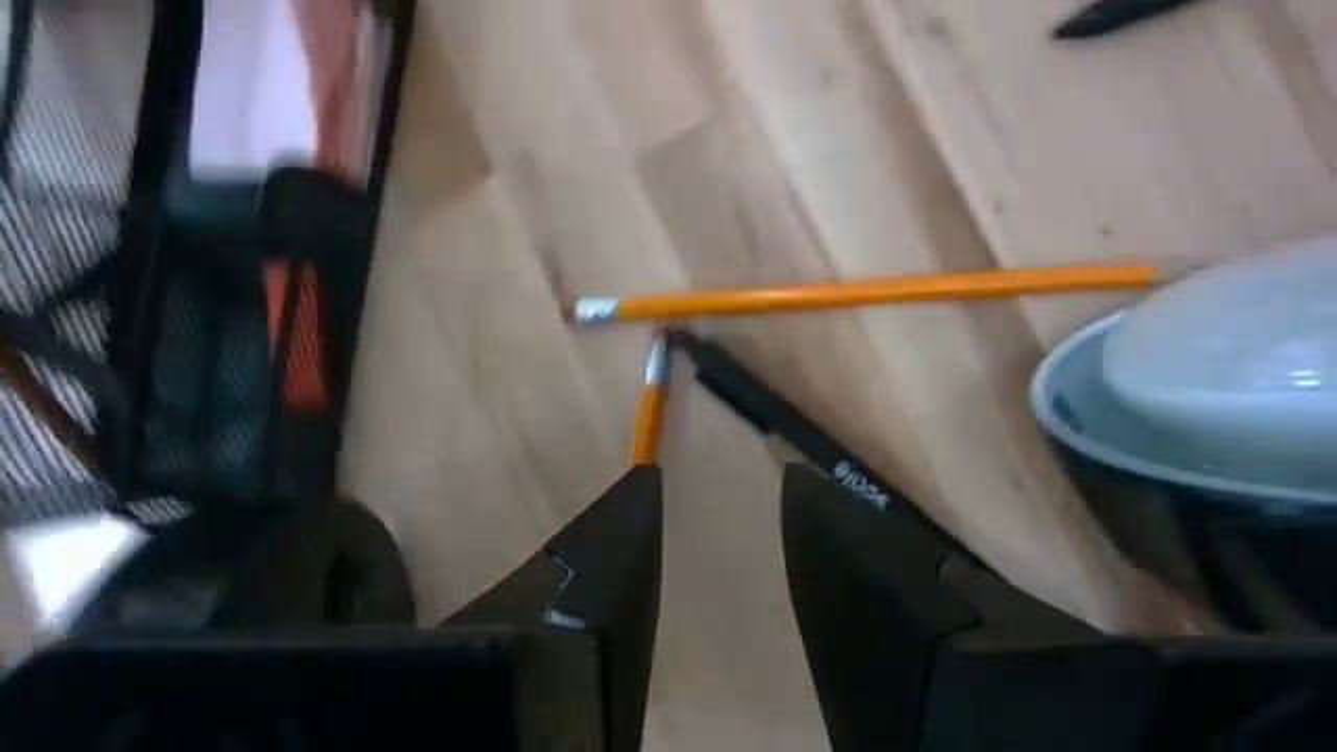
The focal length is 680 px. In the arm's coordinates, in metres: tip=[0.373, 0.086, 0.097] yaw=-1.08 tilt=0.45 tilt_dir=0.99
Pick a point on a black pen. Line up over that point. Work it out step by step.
Black pen: pixel (763, 408)
Going straight down, the gripper lands at: (784, 455)
Error right in the picture ≈ -0.006 m
Error up in the picture ≈ 0.014 m
Picture right, in the arm's axes = (cos(yaw), sin(yaw)) = (cos(-1.08), sin(-1.08)) = (0.471, -0.882)
Picture up, in the arm's axes = (-sin(yaw), cos(yaw)) = (0.882, 0.471)
Move = error right × picture right + error up × picture up = -0.006 × (0.471, -0.882) + 0.014 × (0.882, 0.471) = (0.010, 0.012) m
Goal = tip + move = (0.373, 0.086) + (0.010, 0.012) = (0.383, 0.098) m
Length of the move = √(0.010² + 0.012²) = 0.016 m
Lined up before the move (within 0.02 m)? 0.016 < 0.02, so yes
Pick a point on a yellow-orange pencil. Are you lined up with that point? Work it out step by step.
Yellow-orange pencil: pixel (1005, 283)
Going straight down, the gripper lands at: (784, 455)
Error right in the picture ≈ 0.066 m
Error up in the picture ≈ 0.052 m
Picture right, in the arm's axes = (cos(yaw), sin(yaw)) = (cos(-1.08), sin(-1.08)) = (0.471, -0.882)
Picture up, in the arm's axes = (-sin(yaw), cos(yaw)) = (0.882, 0.471)
Move = error right × picture right + error up × picture up = 0.066 × (0.471, -0.882) + 0.052 × (0.882, 0.471) = (0.077, -0.034) m
Goal = tip + move = (0.373, 0.086) + (0.077, -0.034) = (0.450, 0.052) m
Length of the move = √(0.077² + (-0.034)²) = 0.084 m
Lined up (within 0.02 m)? 0.084 ≥ 0.02, so no
